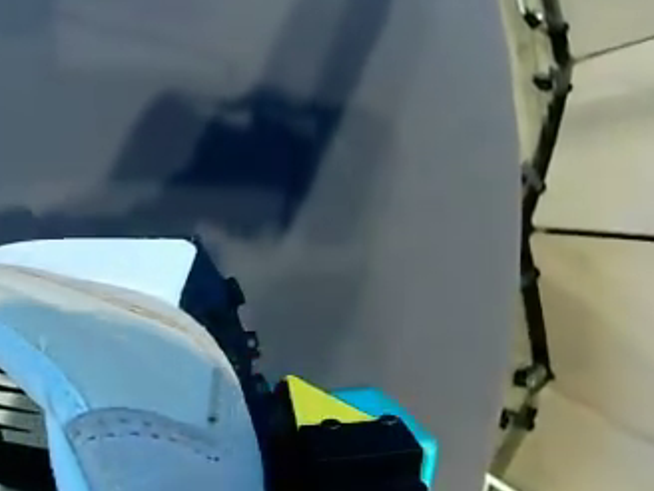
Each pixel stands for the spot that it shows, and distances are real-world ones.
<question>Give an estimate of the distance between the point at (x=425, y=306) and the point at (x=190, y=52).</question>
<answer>approx 40 cm</answer>
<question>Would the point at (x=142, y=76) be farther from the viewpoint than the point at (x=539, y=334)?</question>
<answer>no</answer>
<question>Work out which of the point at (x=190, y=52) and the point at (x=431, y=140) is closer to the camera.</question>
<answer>The point at (x=190, y=52).</answer>
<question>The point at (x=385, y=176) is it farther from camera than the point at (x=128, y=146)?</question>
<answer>yes</answer>
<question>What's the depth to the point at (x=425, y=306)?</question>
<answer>Looks like 51 cm.</answer>
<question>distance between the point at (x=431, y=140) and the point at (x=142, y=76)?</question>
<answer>roughly 34 cm</answer>
